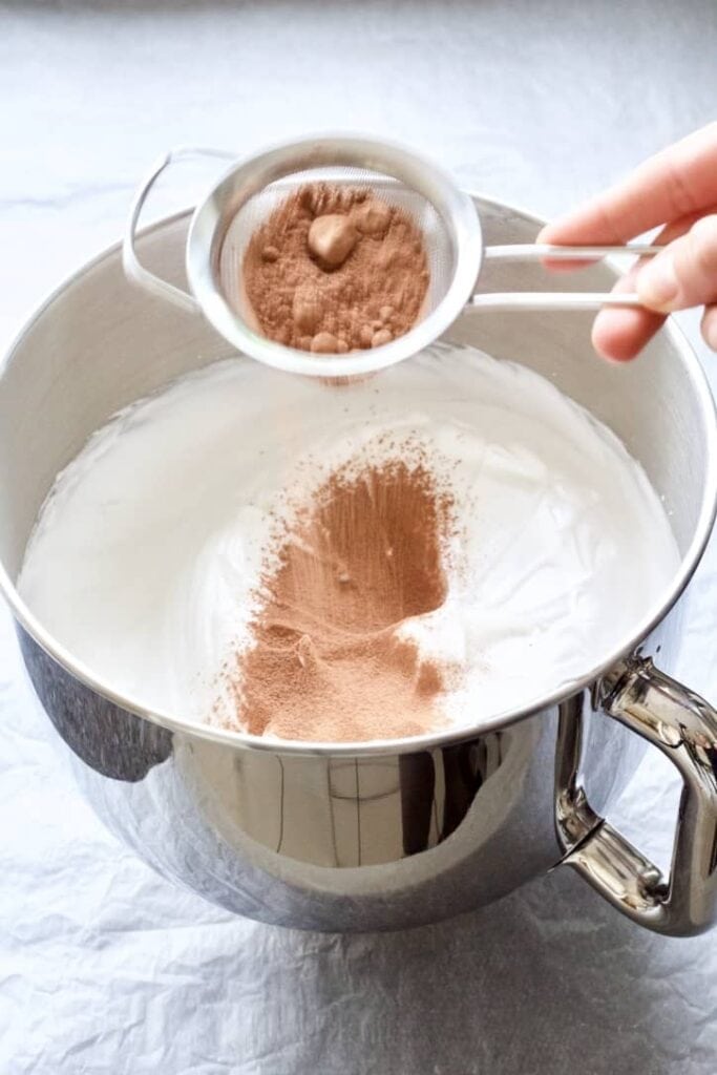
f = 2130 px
The range from the camera to the fine mesh sieve is 58.0 cm.
The depth of the sieve metal rim at (324, 157) is 58.1 cm.
The range from the camera to the whipped egg white is 65.6 cm.
